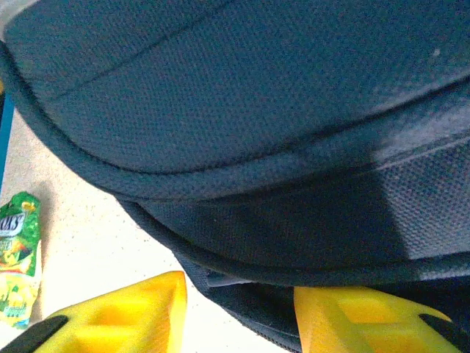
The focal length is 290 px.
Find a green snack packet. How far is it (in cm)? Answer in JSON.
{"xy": [18, 257], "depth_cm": 34.3}
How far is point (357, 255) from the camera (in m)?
0.067
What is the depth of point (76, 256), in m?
0.331
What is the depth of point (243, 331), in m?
0.213
